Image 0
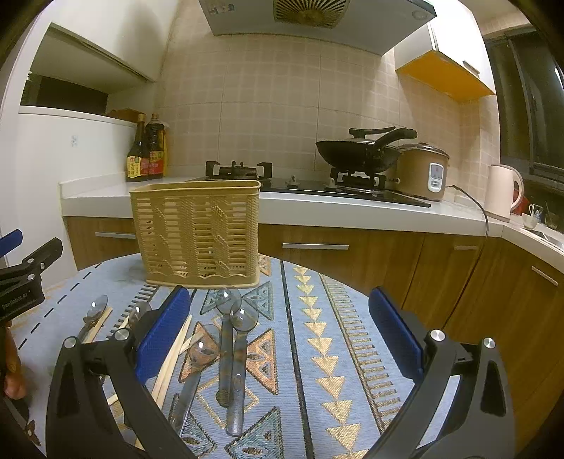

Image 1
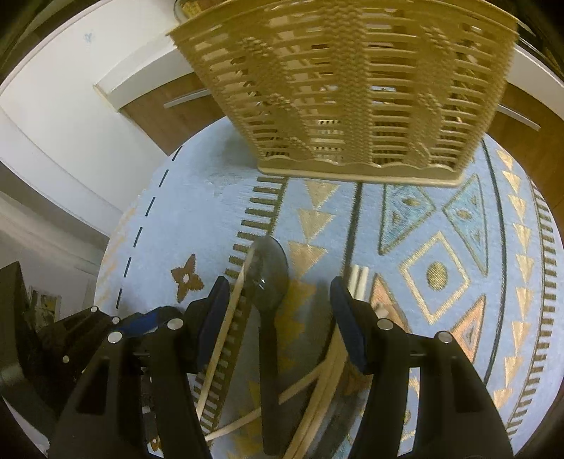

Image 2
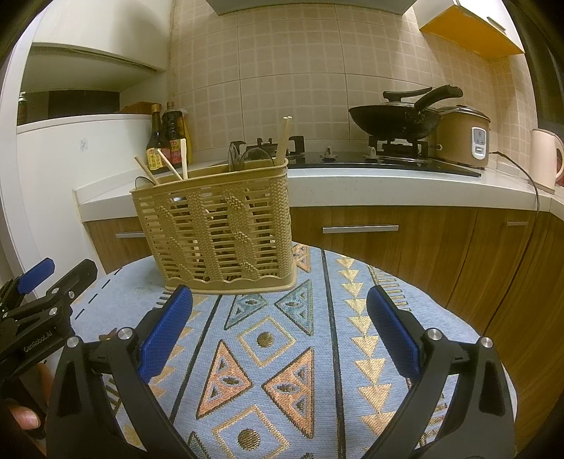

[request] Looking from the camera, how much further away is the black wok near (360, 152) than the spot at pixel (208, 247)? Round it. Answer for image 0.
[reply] 33 centimetres
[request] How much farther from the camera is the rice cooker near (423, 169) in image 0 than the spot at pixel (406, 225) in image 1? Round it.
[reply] 62 centimetres
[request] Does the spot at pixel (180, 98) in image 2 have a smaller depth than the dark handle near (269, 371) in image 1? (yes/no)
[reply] no
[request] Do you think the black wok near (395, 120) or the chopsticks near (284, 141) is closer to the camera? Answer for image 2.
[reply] the chopsticks
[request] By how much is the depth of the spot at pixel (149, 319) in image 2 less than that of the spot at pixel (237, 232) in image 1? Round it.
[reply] 11 centimetres
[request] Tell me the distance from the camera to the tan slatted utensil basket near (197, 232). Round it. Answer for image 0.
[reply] 27 centimetres
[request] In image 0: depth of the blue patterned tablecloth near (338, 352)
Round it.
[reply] 20 centimetres
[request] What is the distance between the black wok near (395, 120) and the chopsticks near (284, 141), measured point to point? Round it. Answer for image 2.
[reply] 47 centimetres
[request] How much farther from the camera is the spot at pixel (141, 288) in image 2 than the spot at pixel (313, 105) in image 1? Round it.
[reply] 16 centimetres
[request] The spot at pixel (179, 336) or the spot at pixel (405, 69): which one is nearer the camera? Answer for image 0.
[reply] the spot at pixel (179, 336)
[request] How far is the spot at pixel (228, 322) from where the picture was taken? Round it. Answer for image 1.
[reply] 15 centimetres
